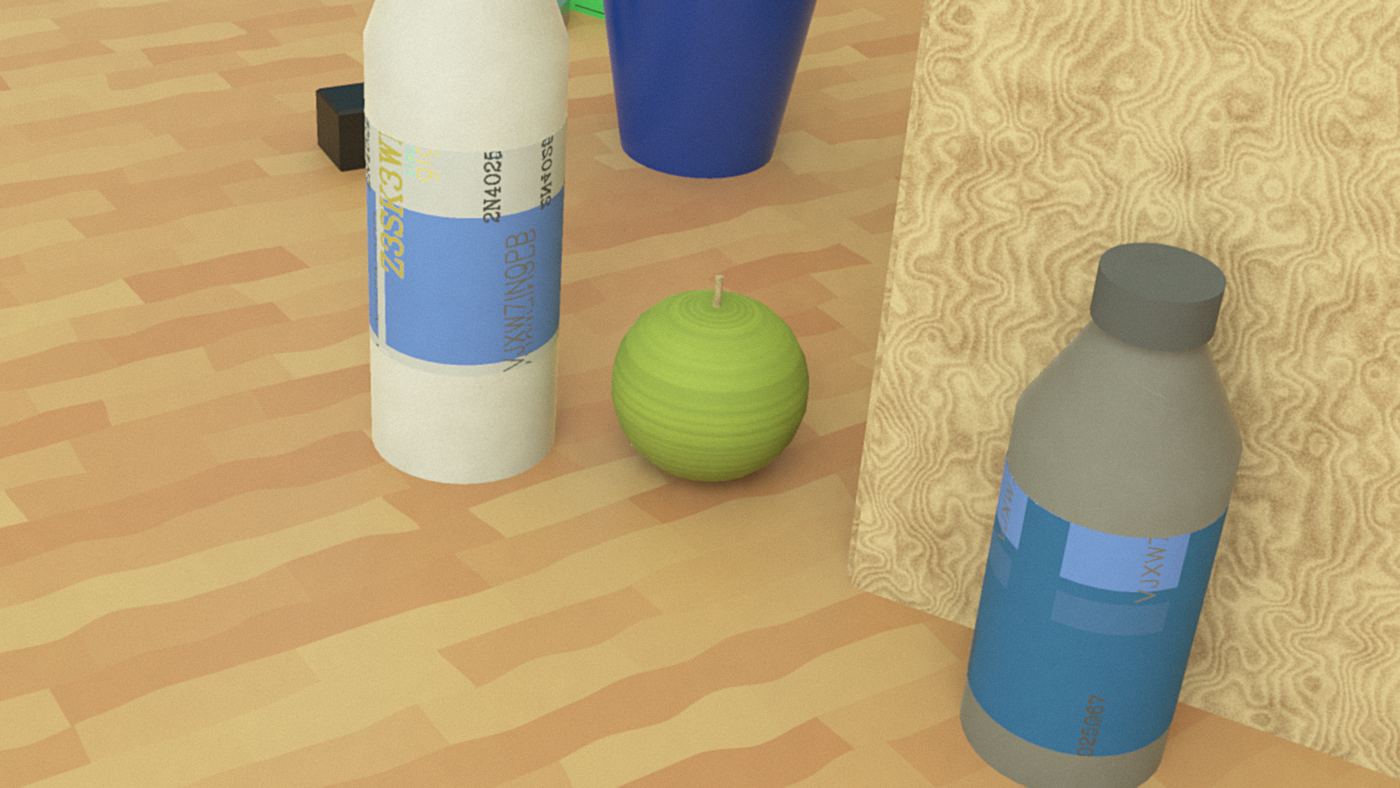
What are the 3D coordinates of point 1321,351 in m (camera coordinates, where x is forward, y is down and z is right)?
(0.482, -0.011, 0.154)

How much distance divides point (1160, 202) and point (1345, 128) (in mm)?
49

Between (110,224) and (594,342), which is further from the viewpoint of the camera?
(110,224)

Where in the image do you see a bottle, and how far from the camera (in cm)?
(1105, 533), 46.8 cm

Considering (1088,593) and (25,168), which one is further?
(25,168)

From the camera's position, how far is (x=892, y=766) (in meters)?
0.518

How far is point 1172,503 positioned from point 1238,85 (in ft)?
0.330

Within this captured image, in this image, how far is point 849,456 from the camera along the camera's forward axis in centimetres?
64.4

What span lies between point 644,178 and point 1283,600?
375 millimetres

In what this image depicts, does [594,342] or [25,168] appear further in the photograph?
[25,168]

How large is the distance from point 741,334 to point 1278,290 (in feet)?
0.574

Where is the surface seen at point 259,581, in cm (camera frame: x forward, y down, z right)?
(56.6, 5.5, -12.8)

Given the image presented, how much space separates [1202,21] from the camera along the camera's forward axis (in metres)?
0.459

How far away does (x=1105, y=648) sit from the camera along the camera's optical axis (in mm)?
485

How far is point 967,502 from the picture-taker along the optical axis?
55.1 cm

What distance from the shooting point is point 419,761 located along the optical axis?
0.507 metres

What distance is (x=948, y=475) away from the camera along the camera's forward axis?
550 millimetres

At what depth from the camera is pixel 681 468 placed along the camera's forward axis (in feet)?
1.990
